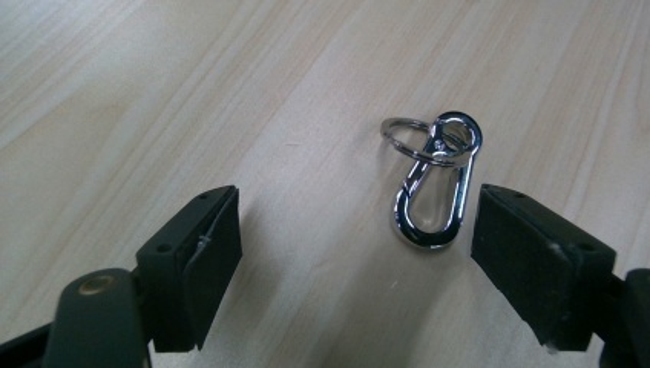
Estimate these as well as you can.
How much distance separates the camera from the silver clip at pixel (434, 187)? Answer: 11.7 cm
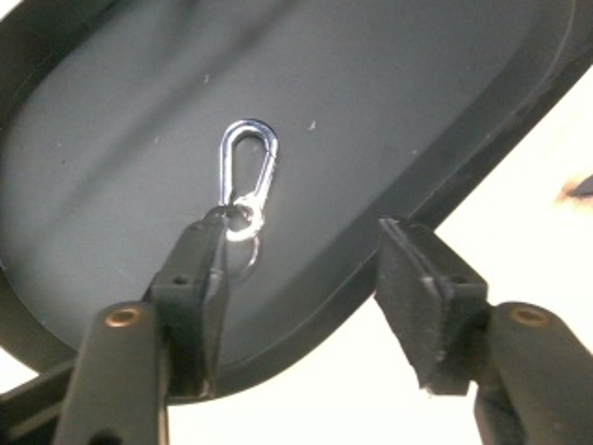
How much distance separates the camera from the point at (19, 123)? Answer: 15.2 cm
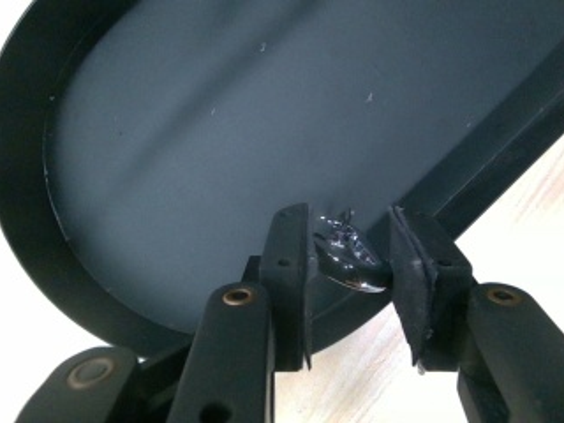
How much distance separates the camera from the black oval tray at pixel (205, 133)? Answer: 15.9 cm
